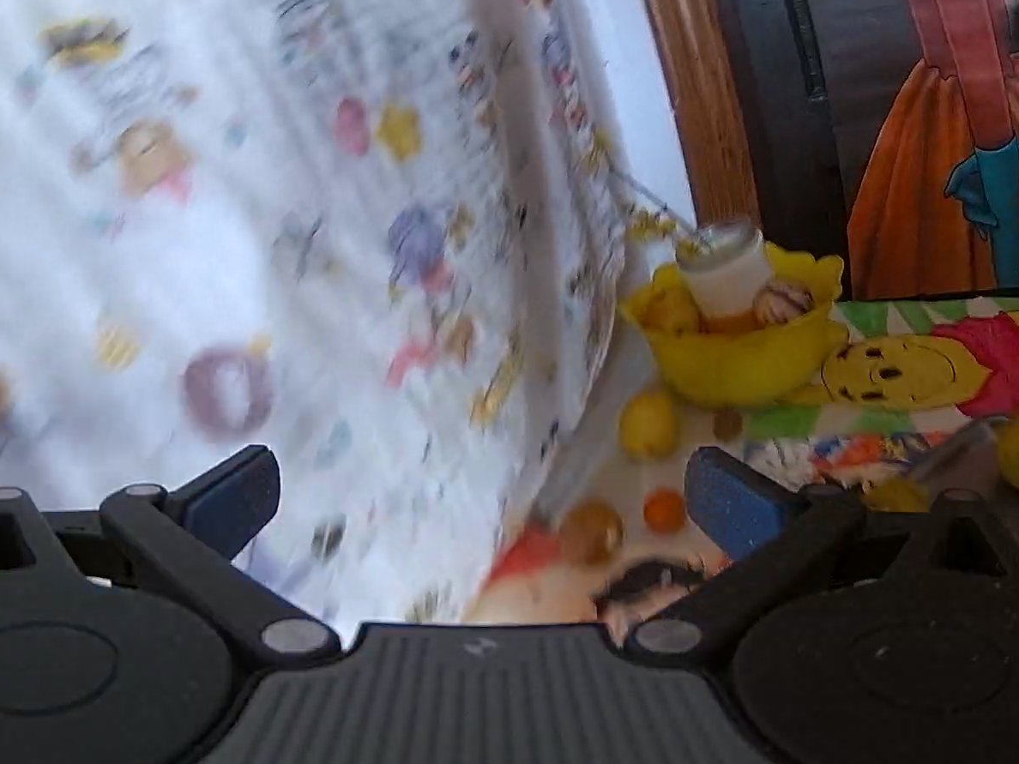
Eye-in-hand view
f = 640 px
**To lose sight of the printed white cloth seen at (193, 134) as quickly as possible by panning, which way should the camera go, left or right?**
right

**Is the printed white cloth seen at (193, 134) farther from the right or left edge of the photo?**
right

